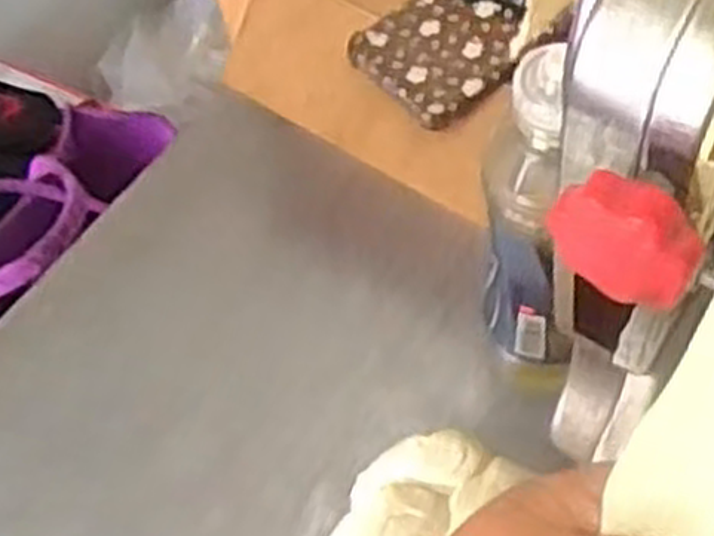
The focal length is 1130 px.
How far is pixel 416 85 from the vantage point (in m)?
0.638

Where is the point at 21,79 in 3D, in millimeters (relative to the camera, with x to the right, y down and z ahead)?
(-348, -195, 1264)

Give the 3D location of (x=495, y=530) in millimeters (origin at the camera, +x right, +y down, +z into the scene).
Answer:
(47, 89, 376)

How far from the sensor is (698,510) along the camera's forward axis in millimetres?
370

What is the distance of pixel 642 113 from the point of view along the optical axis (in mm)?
321

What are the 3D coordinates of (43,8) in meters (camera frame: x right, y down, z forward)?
(-0.337, -0.281, 1.317)

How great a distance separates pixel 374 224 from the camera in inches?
27.74

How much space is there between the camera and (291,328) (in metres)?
0.680

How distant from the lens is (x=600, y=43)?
0.323m

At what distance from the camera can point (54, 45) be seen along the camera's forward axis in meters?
1.352

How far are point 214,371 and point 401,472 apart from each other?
145 millimetres

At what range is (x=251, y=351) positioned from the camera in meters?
0.674

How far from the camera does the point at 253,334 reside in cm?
67.9
